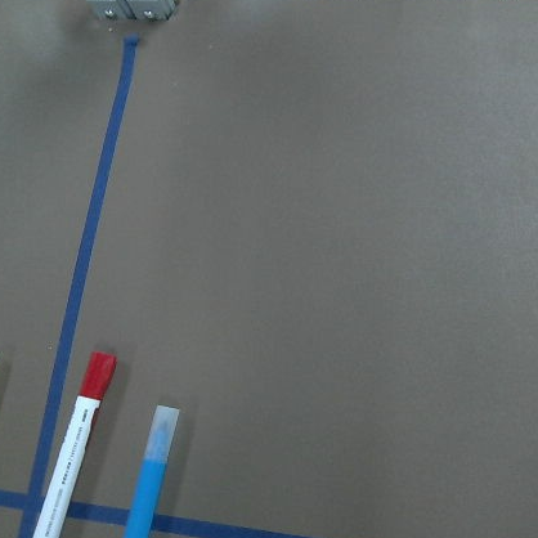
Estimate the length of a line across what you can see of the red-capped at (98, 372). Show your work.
Physical size ~ 3.0 cm
Edges: (90, 398), (105, 354)
Size in the image = sqrt((105 - 90)**2 + (398 - 354)**2) = 46 px
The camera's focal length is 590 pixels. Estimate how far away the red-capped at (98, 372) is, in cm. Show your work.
Distance from the camera = focal length * physical size / size in the image = 590 * 3.0 / 46 = 38.5 cm
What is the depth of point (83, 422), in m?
0.390
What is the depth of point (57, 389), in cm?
41.2
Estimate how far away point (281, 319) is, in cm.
40.4
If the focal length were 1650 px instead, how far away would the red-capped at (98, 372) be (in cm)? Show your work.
Distance from the camera = focal length * physical size / size in the image = 1650 * 3.0 / 46 = 107.6 cm
